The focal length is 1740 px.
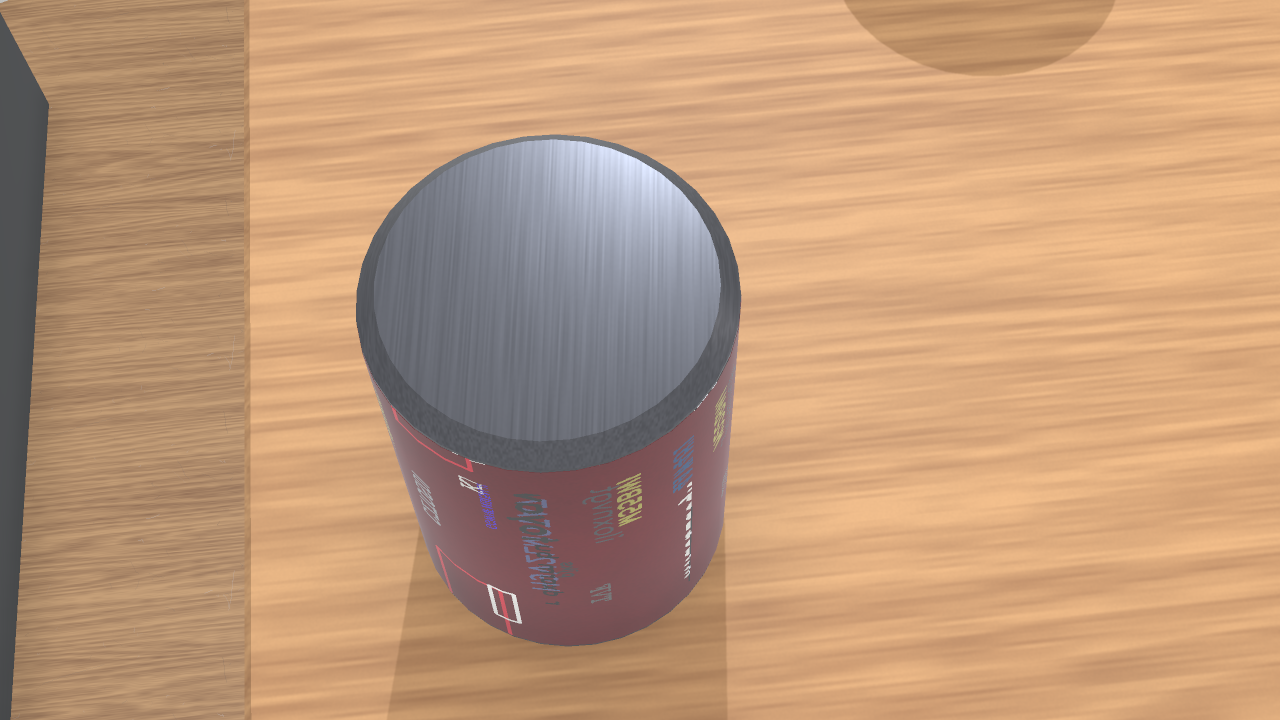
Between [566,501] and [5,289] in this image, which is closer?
[566,501]

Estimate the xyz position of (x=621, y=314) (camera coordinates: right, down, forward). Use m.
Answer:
(-0.003, -0.009, 0.327)

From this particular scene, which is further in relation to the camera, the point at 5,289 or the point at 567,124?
the point at 5,289

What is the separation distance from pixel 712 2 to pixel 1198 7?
139 millimetres

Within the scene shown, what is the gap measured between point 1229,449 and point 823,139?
0.442 feet

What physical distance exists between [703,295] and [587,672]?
12.0 cm

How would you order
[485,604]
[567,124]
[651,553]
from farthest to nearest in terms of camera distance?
[567,124] > [485,604] > [651,553]

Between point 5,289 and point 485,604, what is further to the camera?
point 5,289

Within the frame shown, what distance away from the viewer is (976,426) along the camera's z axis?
1.432ft

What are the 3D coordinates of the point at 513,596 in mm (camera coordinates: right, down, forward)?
(-28, 52, 382)

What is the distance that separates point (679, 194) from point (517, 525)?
0.237 ft

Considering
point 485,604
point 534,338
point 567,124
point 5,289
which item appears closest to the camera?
point 534,338

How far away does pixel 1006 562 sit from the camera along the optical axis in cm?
42.0

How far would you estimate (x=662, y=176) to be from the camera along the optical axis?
0.341 m

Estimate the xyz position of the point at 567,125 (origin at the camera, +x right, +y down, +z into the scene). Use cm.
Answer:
(-2.0, -6.5, 48.0)

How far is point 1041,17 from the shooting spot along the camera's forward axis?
0.496 meters

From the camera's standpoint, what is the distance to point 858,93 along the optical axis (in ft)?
1.588

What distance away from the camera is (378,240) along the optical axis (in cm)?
33.7

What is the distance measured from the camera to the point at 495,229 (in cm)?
33.6

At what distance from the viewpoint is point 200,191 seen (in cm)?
137.8

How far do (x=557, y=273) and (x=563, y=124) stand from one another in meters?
0.157

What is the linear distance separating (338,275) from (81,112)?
1.042 meters

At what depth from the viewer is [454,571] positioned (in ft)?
1.281
